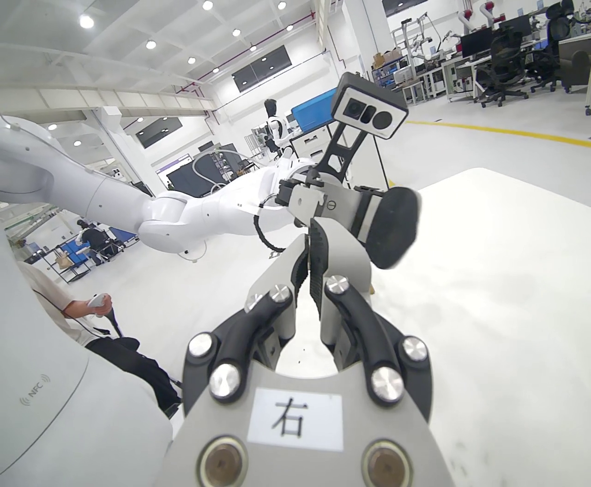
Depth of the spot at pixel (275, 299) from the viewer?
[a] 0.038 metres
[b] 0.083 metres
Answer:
[b]
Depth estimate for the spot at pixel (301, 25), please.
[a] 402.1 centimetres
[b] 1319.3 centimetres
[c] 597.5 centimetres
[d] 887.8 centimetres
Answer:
[c]
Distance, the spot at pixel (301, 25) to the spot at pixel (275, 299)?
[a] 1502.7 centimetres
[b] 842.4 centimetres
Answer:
[b]
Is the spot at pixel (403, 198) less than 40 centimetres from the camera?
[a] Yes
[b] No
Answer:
[a]
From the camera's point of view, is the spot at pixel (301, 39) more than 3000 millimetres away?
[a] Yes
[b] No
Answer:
[a]
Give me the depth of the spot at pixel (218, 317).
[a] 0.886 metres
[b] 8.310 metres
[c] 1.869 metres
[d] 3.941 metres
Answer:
[c]
